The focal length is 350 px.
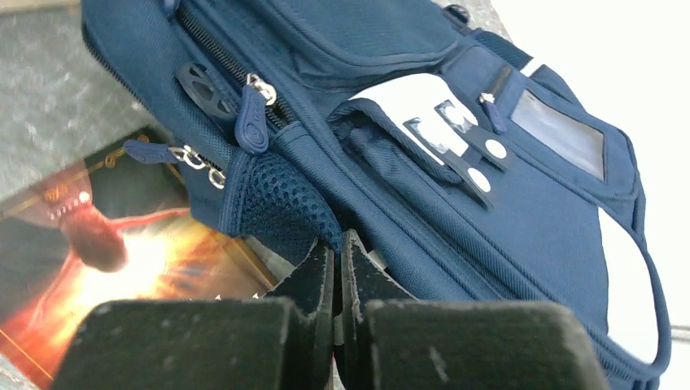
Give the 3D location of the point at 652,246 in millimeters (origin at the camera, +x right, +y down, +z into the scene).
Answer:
(547, 89, 617)

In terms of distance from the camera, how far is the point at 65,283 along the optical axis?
8.60 inches

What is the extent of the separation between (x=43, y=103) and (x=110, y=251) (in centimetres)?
11.2

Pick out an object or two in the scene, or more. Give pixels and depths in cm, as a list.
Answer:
- student bag (521, 187): 19.5 cm

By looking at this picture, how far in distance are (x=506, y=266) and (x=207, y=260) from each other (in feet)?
0.688

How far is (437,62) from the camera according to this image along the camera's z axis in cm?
25.2

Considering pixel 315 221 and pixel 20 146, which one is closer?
pixel 315 221

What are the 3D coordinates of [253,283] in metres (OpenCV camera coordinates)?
(-0.071, 0.070, 0.279)

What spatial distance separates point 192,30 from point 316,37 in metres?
0.054

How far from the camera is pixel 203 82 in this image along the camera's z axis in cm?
14.3

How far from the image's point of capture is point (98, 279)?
22.8 cm

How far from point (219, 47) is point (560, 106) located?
0.277m

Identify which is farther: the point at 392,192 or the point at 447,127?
the point at 447,127

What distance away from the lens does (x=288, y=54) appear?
0.164 m

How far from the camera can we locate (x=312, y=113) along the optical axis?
0.153 metres

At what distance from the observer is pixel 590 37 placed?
519mm

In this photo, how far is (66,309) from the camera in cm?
21.6

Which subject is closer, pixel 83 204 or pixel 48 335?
pixel 48 335
